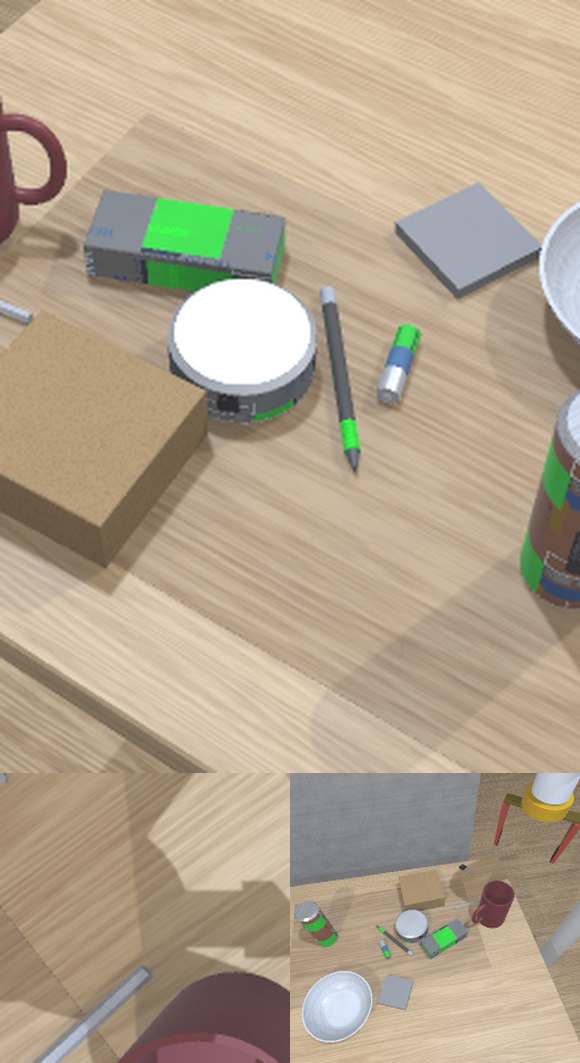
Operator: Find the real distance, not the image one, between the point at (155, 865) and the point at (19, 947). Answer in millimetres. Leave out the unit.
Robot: 71
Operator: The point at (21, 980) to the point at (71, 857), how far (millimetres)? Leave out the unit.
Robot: 60
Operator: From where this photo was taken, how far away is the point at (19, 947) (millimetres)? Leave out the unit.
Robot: 371
